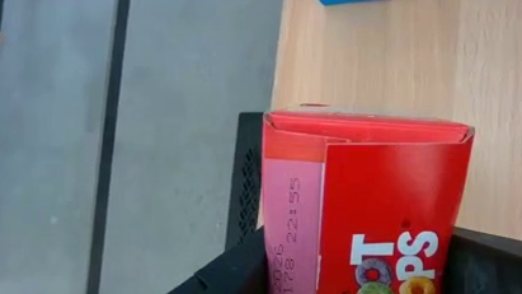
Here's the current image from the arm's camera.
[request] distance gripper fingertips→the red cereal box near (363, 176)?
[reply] 3.9 cm
